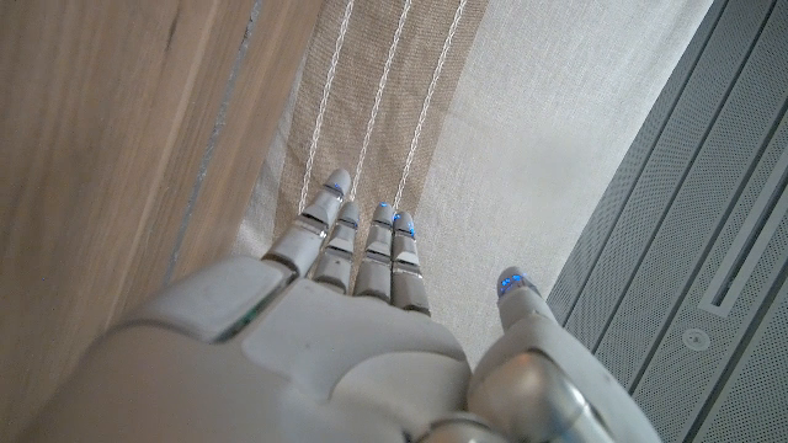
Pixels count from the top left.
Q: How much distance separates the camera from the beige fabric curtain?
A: Maybe 25.5 inches.
